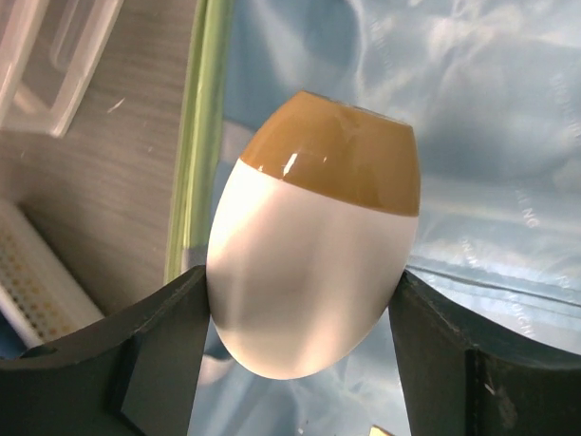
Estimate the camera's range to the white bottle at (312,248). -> 4.5 in
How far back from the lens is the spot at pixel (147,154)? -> 15.7 in
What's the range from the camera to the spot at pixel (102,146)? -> 16.8 in
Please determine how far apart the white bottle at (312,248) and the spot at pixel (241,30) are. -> 6.5 in
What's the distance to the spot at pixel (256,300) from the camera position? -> 4.9 in
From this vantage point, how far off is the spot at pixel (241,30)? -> 9.0 in
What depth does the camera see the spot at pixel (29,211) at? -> 19.2 in
